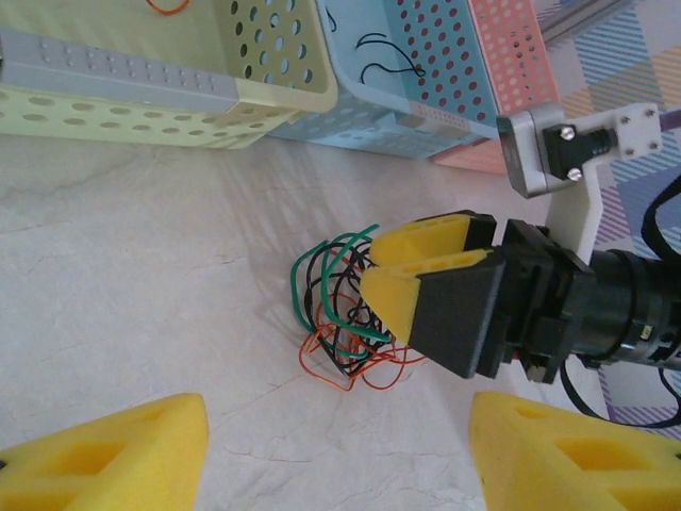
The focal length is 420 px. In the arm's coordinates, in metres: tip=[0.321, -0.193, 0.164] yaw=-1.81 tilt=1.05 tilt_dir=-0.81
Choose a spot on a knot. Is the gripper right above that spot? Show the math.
Knot: pixel (335, 319)
Spot straight below the gripper: (122, 418)
Offset right in the picture ≈ 0.112 m
Offset up in the picture ≈ 0.057 m
Picture right, in the arm's axes = (cos(yaw), sin(yaw)) = (cos(-1.81), sin(-1.81)) = (-0.237, -0.972)
Picture up, in the arm's axes = (-sin(yaw), cos(yaw)) = (0.972, -0.237)
Move = offset right × picture right + offset up × picture up = 0.112 × (-0.237, -0.972) + 0.057 × (0.972, -0.237) = (0.029, -0.122) m
New position = tip + move = (0.321, -0.193) + (0.029, -0.122) = (0.350, -0.315) m
Distance to move = √(0.029² + (-0.122)²) = 0.125 m
Lined up (within 0.02 m)? 0.125 ≥ 0.02, so no
